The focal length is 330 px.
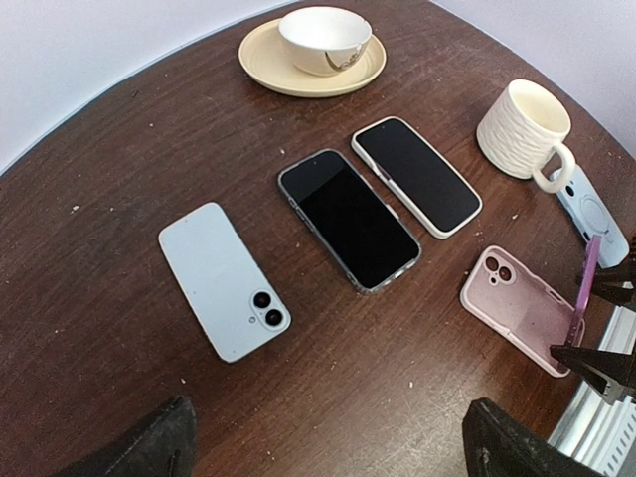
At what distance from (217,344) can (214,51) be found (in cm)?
42.1

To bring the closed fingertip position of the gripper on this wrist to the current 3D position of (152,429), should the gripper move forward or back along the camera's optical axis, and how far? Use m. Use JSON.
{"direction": "back", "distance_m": 0.023}

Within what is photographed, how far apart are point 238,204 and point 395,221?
0.505 ft

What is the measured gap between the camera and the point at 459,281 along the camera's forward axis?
307mm

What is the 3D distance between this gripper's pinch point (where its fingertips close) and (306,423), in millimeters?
180

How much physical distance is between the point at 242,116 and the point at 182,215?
0.471ft

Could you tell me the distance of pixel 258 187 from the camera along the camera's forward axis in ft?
1.093

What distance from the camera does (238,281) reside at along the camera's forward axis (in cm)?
28.5

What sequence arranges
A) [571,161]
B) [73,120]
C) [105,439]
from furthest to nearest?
[73,120]
[571,161]
[105,439]

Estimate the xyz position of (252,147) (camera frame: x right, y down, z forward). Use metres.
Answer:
(-0.082, -0.112, 0.353)

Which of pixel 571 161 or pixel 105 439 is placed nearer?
pixel 105 439

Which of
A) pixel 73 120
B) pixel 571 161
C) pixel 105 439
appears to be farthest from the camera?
pixel 73 120

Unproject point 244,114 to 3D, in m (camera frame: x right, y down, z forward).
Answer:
(-0.099, -0.161, 0.373)

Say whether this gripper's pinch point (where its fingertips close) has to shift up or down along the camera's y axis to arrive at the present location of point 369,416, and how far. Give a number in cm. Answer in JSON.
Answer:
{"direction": "down", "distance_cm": 8.6}

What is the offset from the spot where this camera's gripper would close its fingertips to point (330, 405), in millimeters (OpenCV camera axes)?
(2, 76, 163)

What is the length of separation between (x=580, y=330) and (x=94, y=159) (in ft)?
1.990

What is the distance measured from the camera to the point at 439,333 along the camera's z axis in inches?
11.26

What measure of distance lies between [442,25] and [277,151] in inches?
17.58

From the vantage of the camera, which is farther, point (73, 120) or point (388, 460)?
point (73, 120)

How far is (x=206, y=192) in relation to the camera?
1.072 feet

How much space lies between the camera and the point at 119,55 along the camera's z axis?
1.259 ft

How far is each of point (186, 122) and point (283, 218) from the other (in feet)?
0.607

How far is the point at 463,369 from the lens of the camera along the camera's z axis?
0.274 m

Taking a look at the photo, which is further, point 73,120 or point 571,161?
point 73,120

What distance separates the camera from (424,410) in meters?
0.257

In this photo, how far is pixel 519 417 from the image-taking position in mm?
256

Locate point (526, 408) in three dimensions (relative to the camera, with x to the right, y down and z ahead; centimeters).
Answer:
(19.2, 15.4, 25.9)
